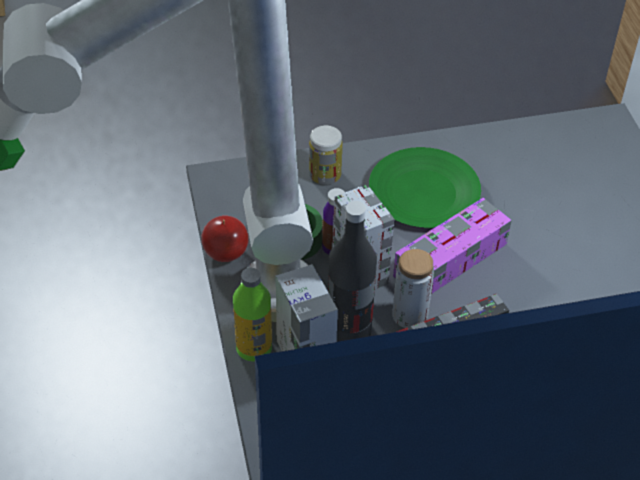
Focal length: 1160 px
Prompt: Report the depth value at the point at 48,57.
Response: 1.46 m

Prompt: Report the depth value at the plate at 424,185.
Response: 2.20 m

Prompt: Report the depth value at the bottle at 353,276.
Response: 1.81 m

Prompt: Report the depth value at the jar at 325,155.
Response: 2.14 m

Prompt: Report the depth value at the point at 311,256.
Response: 2.08 m

